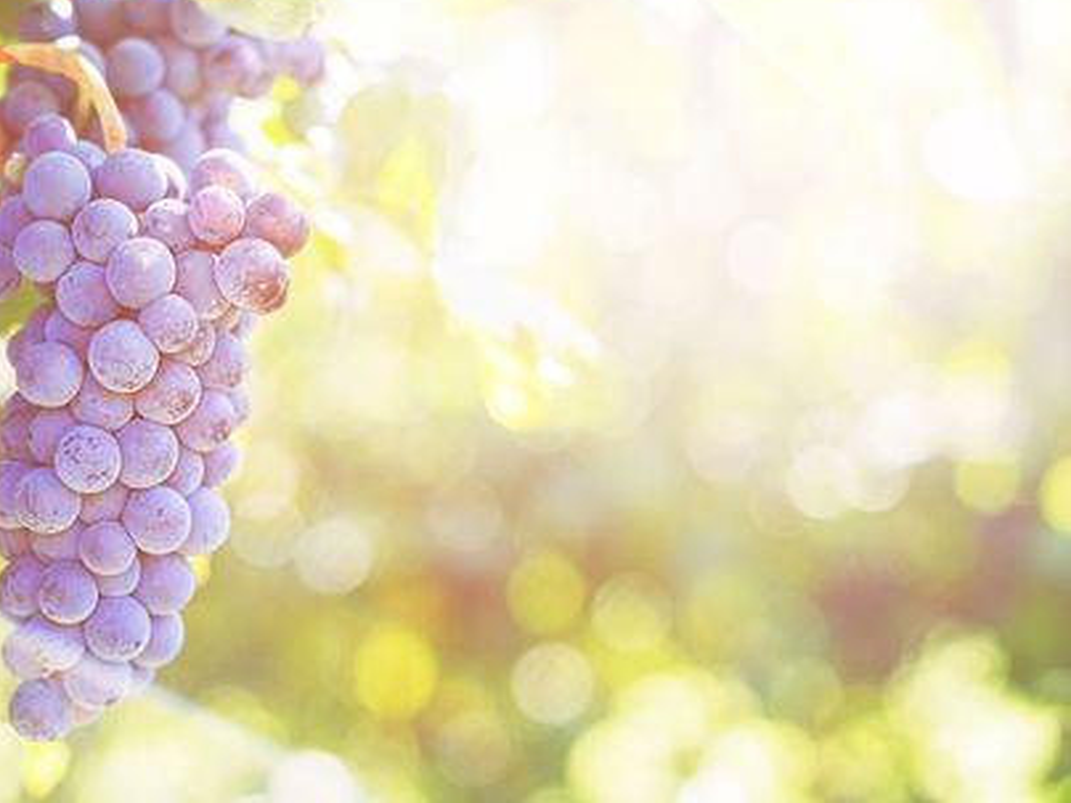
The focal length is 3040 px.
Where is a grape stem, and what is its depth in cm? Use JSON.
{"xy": [70, 70], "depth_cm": 74.4}
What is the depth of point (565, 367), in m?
0.977
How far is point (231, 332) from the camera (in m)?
0.748
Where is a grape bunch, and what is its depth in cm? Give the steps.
Pixel: (120, 401)
Endpoints: (67, 730), (147, 152)
Size in the image = √((147 − 67)² + (730 − 152)²) = 584 px
Physical size ≈ 13.9 cm
Distance from the camera = focal length × physical size / size in the image = 3040 × 13.9 / 584 = 72.4 cm
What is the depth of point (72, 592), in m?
0.722
